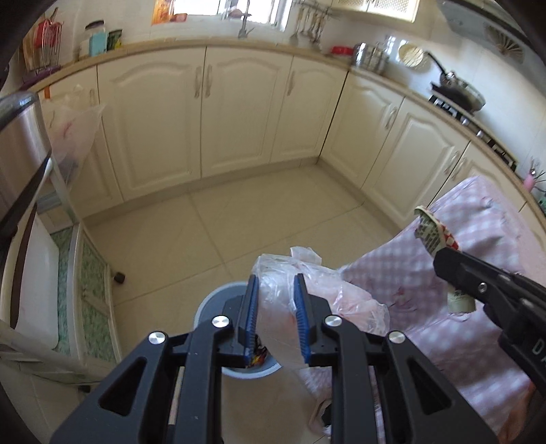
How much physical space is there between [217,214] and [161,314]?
549mm

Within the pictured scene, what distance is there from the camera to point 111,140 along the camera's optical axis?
1.964 ft

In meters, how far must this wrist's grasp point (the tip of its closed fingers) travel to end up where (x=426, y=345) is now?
0.239

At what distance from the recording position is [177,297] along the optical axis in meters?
0.701

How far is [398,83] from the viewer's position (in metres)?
1.127

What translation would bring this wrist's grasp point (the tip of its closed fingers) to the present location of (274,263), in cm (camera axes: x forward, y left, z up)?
(0.8, 0.0, 1.1)

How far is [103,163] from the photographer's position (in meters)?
0.638

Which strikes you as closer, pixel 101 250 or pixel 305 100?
pixel 101 250

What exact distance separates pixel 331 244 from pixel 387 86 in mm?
925

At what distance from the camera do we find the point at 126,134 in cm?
62.9

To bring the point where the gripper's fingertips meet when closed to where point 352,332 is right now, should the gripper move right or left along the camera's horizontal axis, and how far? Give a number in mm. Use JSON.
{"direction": "right", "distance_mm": 30}

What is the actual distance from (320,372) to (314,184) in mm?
1112

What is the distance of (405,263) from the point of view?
0.297 meters

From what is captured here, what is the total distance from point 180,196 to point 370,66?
5.159ft

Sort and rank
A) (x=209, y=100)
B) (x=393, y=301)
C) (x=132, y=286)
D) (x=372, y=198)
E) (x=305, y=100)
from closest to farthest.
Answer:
(x=393, y=301) → (x=132, y=286) → (x=209, y=100) → (x=305, y=100) → (x=372, y=198)

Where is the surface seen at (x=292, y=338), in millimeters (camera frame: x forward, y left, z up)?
(127, -12, -74)

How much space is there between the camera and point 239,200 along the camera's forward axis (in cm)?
109.7

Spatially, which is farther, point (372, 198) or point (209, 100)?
point (372, 198)

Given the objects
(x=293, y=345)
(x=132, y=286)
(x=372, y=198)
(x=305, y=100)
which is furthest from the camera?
(x=372, y=198)

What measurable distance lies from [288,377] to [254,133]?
1.100 meters

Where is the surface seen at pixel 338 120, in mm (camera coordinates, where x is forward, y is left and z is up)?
(1201, -412, 703)

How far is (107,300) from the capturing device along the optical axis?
48.7cm

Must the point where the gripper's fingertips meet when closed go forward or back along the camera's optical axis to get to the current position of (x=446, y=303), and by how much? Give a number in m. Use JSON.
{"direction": "forward", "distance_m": 0.084}

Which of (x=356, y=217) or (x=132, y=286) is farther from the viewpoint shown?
(x=356, y=217)

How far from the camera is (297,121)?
1.101m

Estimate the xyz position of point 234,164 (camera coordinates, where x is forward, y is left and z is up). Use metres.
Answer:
(1.108, 0.221, 0.349)

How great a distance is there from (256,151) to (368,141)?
0.662 m
